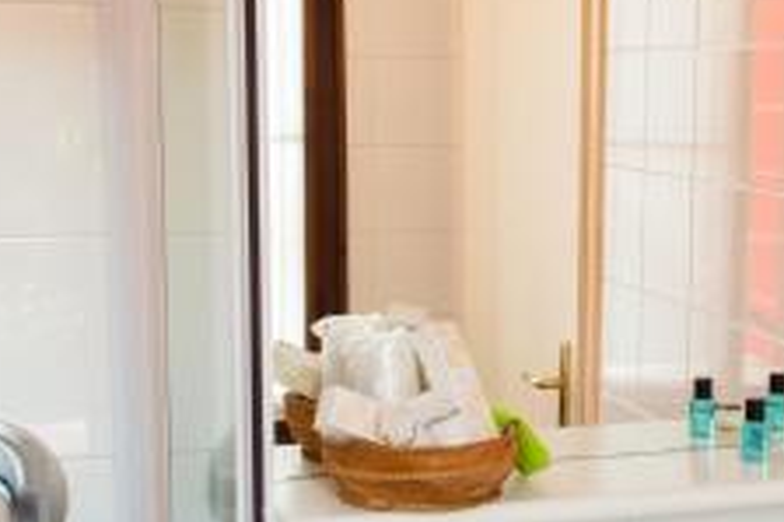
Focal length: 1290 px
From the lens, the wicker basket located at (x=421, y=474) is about 3.7 feet away.
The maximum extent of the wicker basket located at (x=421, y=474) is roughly 0.5 feet.
